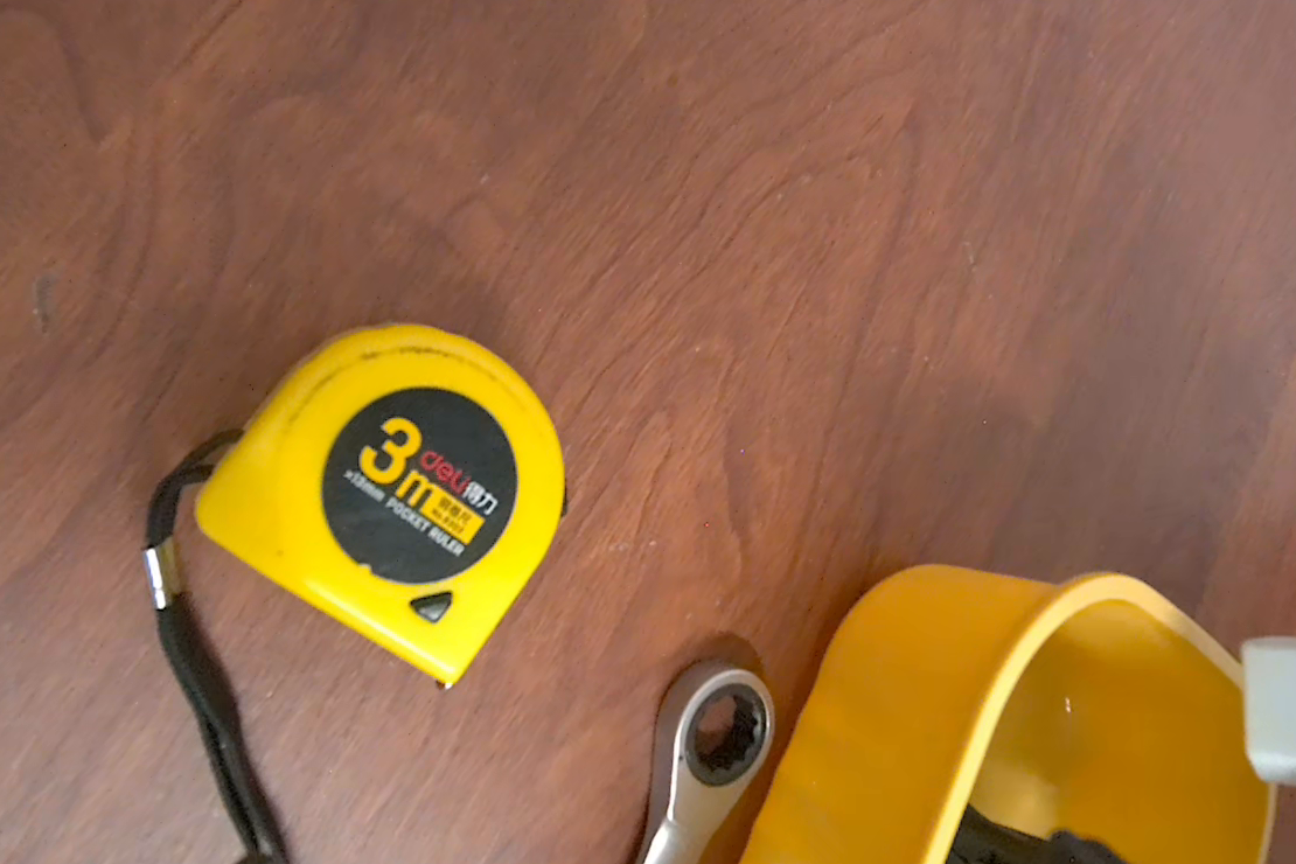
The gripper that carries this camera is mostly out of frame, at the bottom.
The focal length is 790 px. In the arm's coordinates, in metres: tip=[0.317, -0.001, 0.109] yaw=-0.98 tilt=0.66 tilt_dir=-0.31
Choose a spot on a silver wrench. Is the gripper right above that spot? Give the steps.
Silver wrench: pixel (715, 718)
Going straight down, the gripper lands at: (460, 623)
Offset right in the image ~ 0.068 m
Offset up in the image ~ -0.036 m
Image right, in the arm's axes = (cos(yaw), sin(yaw)) = (cos(-0.98), sin(-0.98)) = (0.557, -0.830)
Image up, in the arm's axes = (-sin(yaw), cos(yaw)) = (0.830, 0.557)
Move = offset right * image right + offset up * image up = 0.068 * (0.557, -0.830) + (-0.036) * (0.830, 0.557) = (0.008, -0.076) m
New position = tip + move = (0.317, -0.001) + (0.008, -0.076) = (0.325, -0.077) m
Length of the move = sqrt(0.008**2 + (-0.076)**2) = 0.076 m
Lined up (within 0.02 m)? 0.076 >= 0.02, so no
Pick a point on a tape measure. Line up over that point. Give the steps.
Tape measure: pixel (388, 485)
Going straight down, the gripper lands at: (460, 623)
Offset right in the image ~ -0.019 m
Offset up in the image ~ 0.036 m
Image right, in the arm's axes = (cos(yaw), sin(yaw)) = (cos(-0.98), sin(-0.98)) = (0.557, -0.830)
Image up, in the arm's axes = (-sin(yaw), cos(yaw)) = (0.830, 0.557)
Move = offset right * image right + offset up * image up = -0.019 * (0.557, -0.830) + 0.036 * (0.830, 0.557) = (0.019, 0.036) m
New position = tip + move = (0.317, -0.001) + (0.019, 0.036) = (0.336, 0.035) m
Length of the move = sqrt(0.019**2 + 0.036**2) = 0.041 m
Lined up before moving (within 0.02 m)? 0.041 >= 0.02, so no
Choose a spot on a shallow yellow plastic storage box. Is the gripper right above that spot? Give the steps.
Shallow yellow plastic storage box: pixel (1050, 704)
Going straight down, the gripper lands at: (460, 623)
Offset right in the image ~ 0.203 m
Offset up in the image ~ -0.059 m
Image right, in the arm's axes = (cos(yaw), sin(yaw)) = (cos(-0.98), sin(-0.98)) = (0.557, -0.830)
Image up, in the arm's axes = (-sin(yaw), cos(yaw)) = (0.830, 0.557)
Move = offset right * image right + offset up * image up = 0.203 * (0.557, -0.830) + (-0.059) * (0.830, 0.557) = (0.064, -0.201) m
New position = tip + move = (0.317, -0.001) + (0.064, -0.201) = (0.381, -0.202) m
Length of the move = sqrt(0.064**2 + (-0.201)**2) = 0.211 m
Lined up (within 0.02 m)? 0.211 >= 0.02, so no
